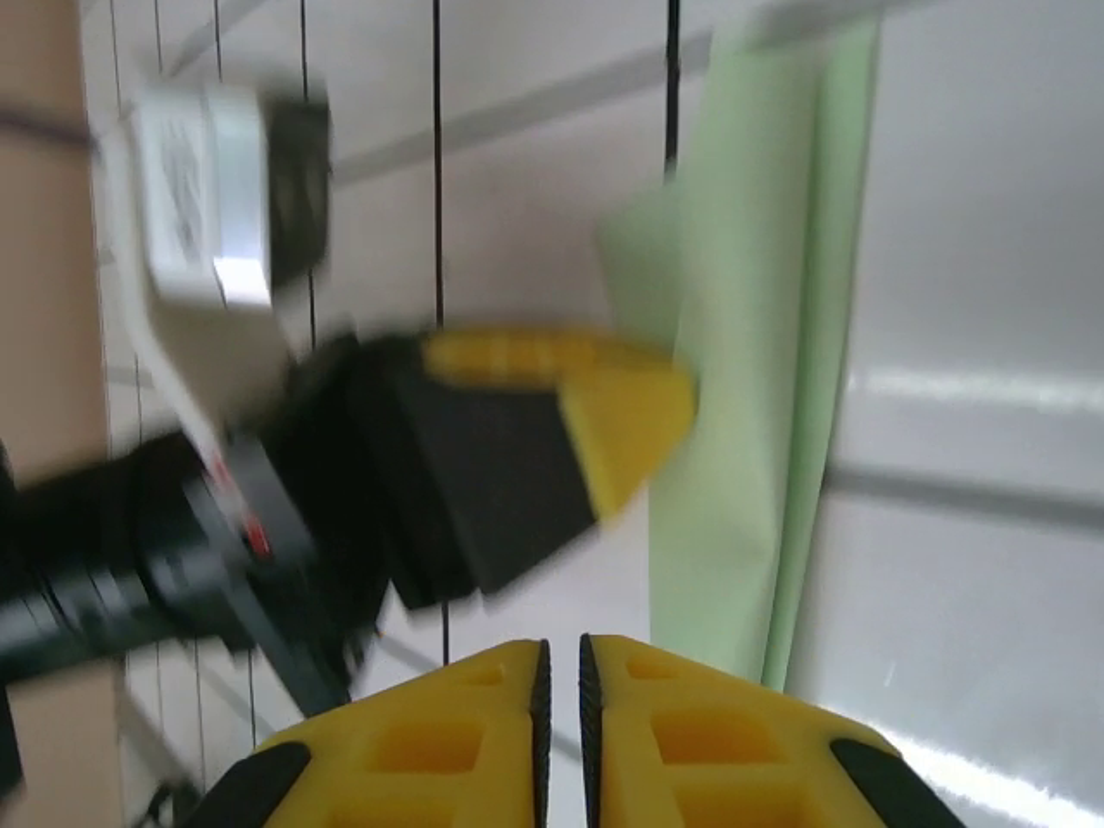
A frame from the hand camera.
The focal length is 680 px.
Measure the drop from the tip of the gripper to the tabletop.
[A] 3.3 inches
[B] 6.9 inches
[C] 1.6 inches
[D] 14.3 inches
[A]

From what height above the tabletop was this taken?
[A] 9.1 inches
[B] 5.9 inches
[B]

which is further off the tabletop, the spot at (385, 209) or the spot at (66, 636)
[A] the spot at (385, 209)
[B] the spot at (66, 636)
[B]

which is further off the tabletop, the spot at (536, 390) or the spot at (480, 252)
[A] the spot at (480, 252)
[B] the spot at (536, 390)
[B]

